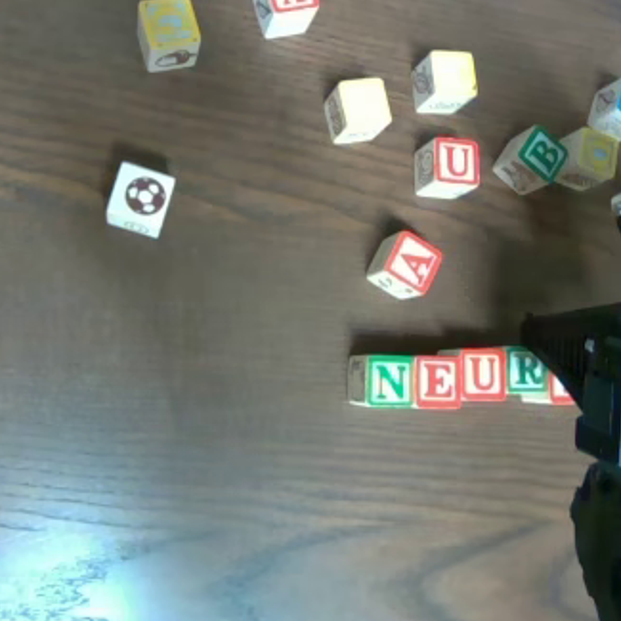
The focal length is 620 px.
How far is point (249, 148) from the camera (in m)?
0.390
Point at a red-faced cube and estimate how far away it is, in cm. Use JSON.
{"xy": [449, 155], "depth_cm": 39.0}
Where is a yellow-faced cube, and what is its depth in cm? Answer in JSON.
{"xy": [356, 106], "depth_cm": 37.7}
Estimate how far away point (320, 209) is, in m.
0.395
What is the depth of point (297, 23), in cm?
39.3
